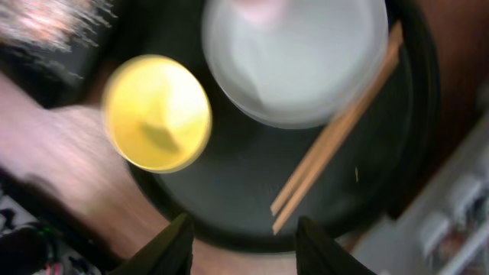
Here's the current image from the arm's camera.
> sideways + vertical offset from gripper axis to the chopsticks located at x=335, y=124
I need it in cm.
10.3 centimeters right, 3.2 centimeters down
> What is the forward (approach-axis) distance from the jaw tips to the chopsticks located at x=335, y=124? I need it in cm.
around 18.7 centimeters
